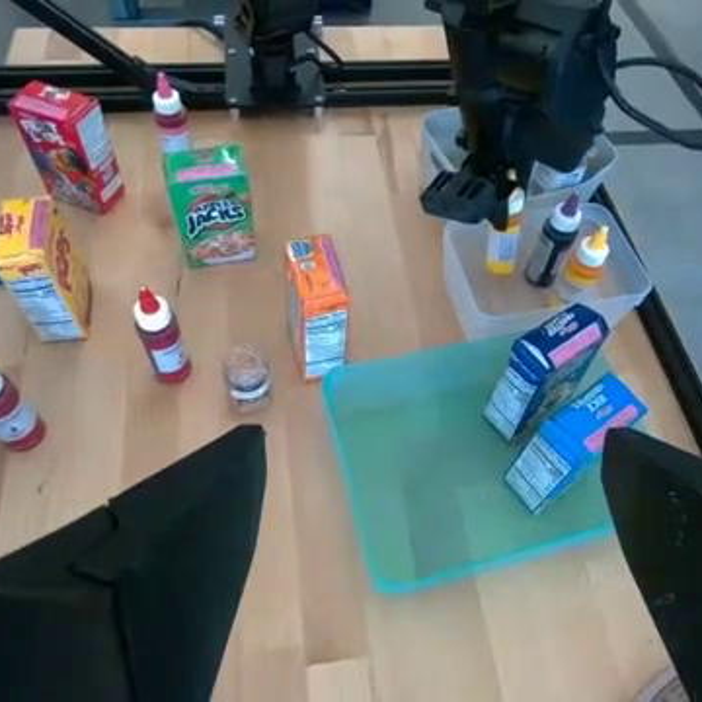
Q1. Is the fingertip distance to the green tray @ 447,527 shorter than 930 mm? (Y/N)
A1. Y

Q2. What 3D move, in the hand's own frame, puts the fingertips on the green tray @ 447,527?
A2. 44 mm right, 273 mm down, 350 mm forward

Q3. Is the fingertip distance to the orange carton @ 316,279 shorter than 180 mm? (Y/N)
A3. N

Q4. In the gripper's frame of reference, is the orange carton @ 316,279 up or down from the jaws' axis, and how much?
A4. 73 mm down

